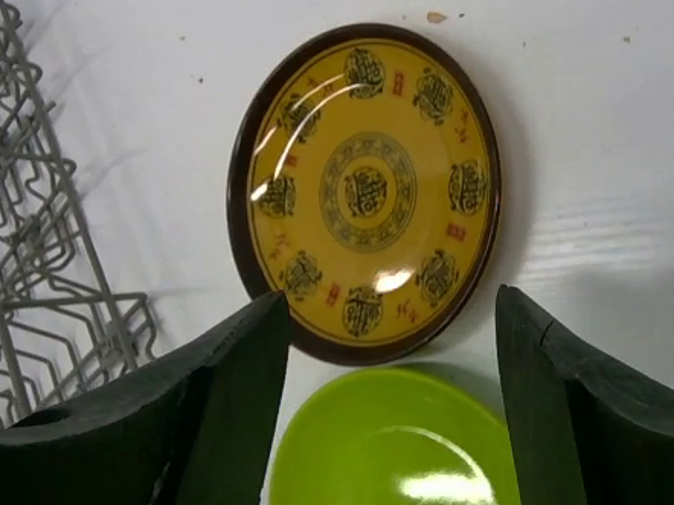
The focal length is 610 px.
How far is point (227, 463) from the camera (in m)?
0.097
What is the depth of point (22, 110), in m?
0.453
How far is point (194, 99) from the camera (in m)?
0.347
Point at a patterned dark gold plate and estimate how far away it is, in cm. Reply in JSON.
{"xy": [365, 182], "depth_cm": 27.5}
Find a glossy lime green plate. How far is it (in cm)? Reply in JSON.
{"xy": [395, 492], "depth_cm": 26.3}
